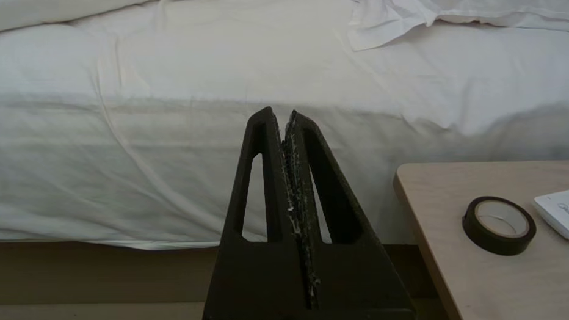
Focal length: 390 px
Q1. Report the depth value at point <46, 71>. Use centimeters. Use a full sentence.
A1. The camera is separated from point <46, 71> by 44.8 cm.

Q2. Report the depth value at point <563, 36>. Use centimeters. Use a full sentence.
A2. The camera is separated from point <563, 36> by 55.3 cm.

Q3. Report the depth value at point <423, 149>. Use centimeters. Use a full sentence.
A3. The camera is separated from point <423, 149> by 47.2 cm.

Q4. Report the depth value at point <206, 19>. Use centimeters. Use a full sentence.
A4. The camera is separated from point <206, 19> by 56.2 cm.

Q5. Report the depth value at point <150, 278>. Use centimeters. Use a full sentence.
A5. The camera is separated from point <150, 278> by 75.6 cm.

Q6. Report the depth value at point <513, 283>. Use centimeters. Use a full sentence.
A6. The camera is separated from point <513, 283> by 34.4 cm.

